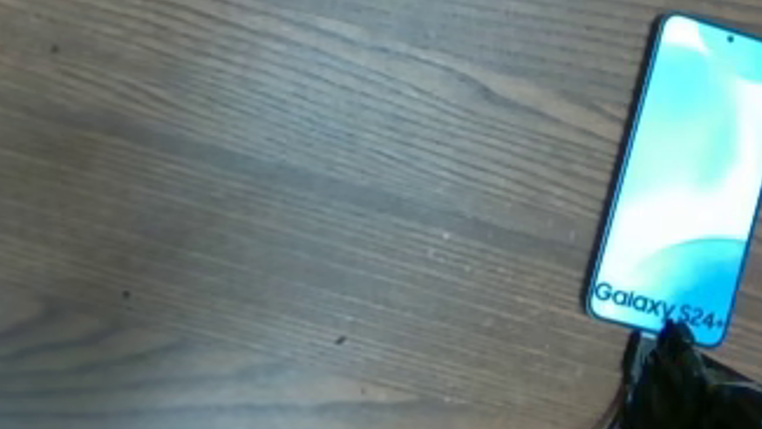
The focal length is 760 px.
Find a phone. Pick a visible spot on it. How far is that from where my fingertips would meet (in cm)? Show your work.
Where the fingertips would meet: at (280, 383), depth ≈ 9.5 cm
Phone: at (716, 87), depth ≈ 38.1 cm
Ahead = object depth - fingertip depth = 38.1 - 9.5 = 28.6 cm
Right of the fingertips ≈ 21.6 cm
Down from the fingertips ≈ -4.7 cm
Distance = √(ahead² + right² + down²) = √(28.6² + 21.6² + (-4.7)²) = 36.1 cm
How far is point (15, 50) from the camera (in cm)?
35.2
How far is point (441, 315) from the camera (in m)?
0.37
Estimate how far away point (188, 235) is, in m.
0.36
